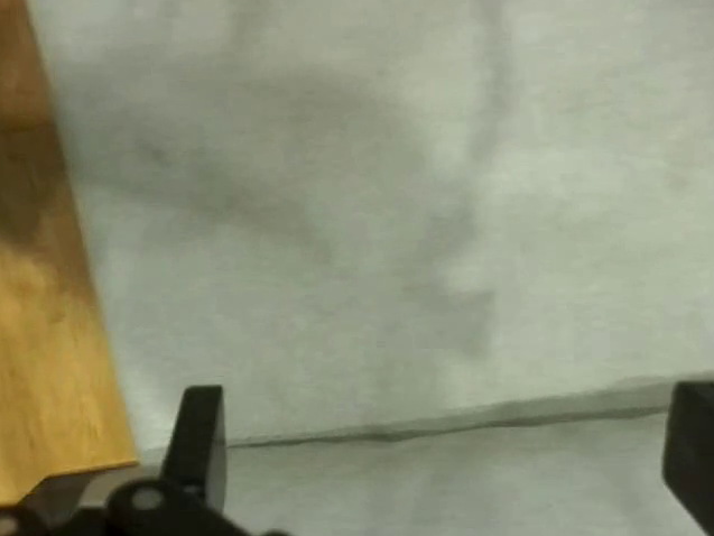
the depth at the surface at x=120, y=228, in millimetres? About 501 mm
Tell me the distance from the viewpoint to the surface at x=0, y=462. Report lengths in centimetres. About 101.9 cm
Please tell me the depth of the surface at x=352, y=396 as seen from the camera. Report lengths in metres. About 0.516 m
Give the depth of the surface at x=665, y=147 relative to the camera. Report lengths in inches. About 20.4 in
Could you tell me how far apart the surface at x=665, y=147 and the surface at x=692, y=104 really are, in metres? About 0.029 m
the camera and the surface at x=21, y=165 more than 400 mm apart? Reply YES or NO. YES
